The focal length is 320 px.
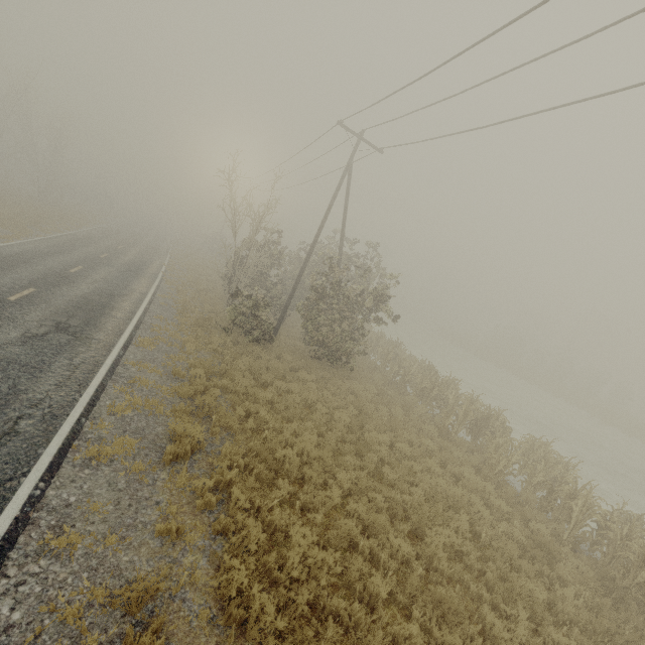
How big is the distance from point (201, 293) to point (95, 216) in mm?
30753

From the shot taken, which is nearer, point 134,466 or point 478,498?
point 134,466

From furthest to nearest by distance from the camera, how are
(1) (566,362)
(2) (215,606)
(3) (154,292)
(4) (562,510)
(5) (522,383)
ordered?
(1) (566,362)
(5) (522,383)
(3) (154,292)
(4) (562,510)
(2) (215,606)

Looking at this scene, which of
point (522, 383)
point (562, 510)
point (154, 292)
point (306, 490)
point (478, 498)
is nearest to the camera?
point (306, 490)

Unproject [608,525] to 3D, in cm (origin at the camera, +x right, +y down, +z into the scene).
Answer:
(837, 595, 945)

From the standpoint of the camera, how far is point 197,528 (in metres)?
5.72

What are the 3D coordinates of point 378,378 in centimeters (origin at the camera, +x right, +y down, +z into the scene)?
(312, 312, 1800)

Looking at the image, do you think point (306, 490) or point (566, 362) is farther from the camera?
point (566, 362)

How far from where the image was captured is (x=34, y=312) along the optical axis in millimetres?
10688

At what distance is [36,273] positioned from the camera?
559 inches

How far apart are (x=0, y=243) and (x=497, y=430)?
1057 inches

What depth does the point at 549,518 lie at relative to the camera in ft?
36.4

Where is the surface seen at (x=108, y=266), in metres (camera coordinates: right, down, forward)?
(-13.10, -3.42, 19.73)

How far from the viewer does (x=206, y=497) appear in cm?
616

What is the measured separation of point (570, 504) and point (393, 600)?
25.5ft

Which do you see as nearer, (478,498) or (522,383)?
(478,498)

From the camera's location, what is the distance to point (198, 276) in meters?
26.2

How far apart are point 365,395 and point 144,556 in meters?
10.3

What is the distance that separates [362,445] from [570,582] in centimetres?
578

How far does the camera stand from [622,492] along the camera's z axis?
16.3m

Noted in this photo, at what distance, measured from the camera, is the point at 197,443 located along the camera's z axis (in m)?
7.37

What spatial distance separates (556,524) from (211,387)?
37.2 ft
